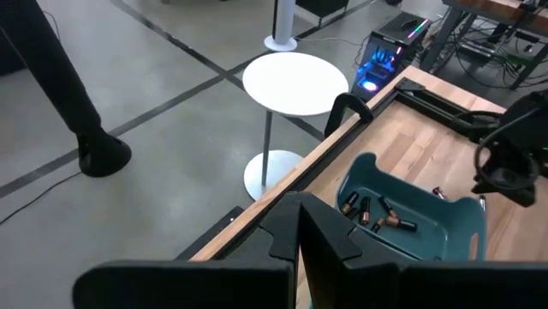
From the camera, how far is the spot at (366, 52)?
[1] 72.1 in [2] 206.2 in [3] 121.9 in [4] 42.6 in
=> 1
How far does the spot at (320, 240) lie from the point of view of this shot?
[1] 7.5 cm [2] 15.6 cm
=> 1
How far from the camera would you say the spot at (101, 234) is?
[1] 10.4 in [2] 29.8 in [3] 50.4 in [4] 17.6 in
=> 3
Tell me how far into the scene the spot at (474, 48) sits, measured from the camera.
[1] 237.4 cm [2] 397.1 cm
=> 1
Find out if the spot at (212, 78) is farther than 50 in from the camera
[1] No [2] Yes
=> 2
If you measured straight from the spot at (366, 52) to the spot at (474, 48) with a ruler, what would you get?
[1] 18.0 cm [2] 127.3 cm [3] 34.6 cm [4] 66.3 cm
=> 2
